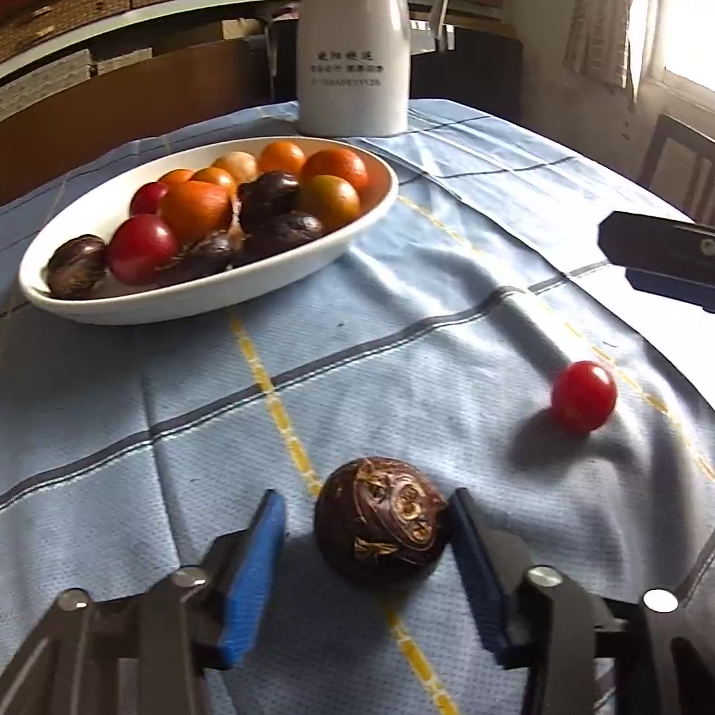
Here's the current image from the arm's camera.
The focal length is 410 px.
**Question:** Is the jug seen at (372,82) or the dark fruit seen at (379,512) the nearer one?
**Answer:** The dark fruit

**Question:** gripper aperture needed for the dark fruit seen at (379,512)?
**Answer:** 3.6 cm

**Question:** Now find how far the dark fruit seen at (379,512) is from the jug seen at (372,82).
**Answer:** 45.9 cm

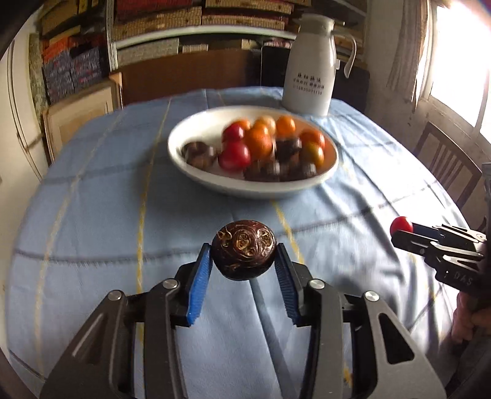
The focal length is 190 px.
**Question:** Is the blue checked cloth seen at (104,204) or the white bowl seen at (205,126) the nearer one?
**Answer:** The blue checked cloth

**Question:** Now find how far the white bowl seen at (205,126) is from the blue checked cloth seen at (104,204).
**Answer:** 21.7 cm

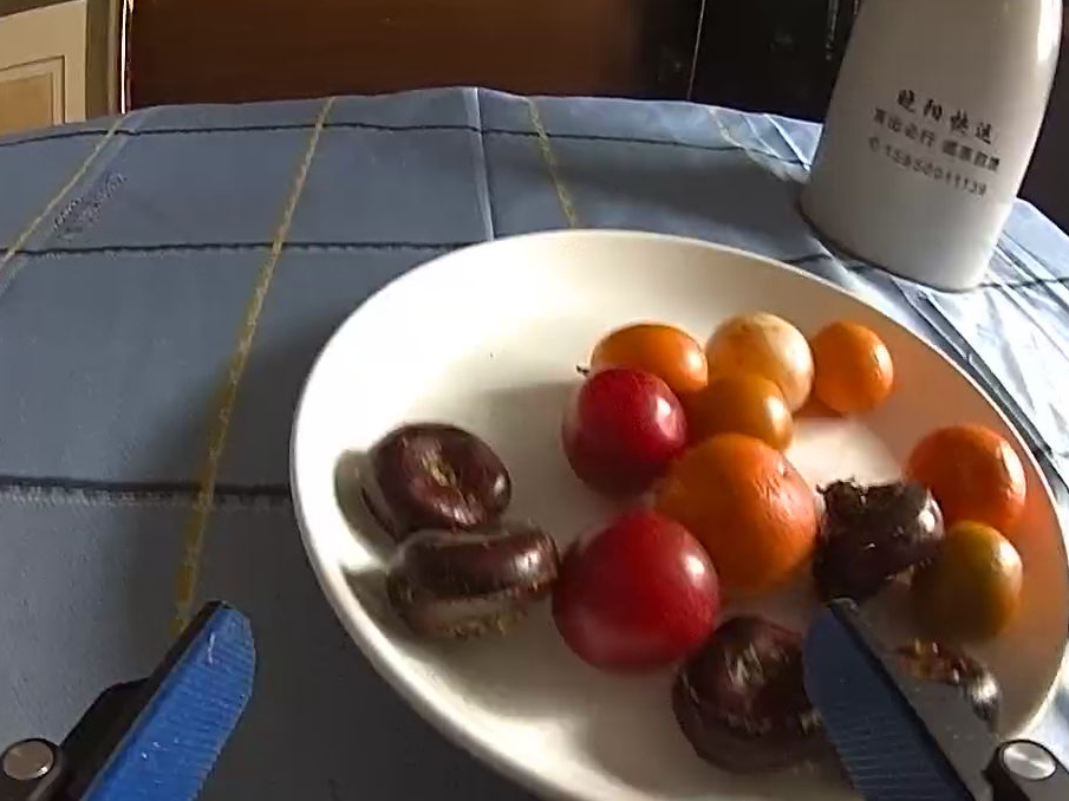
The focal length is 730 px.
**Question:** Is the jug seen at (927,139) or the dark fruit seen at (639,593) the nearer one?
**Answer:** The dark fruit

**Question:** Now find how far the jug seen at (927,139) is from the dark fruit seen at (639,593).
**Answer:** 34.3 cm

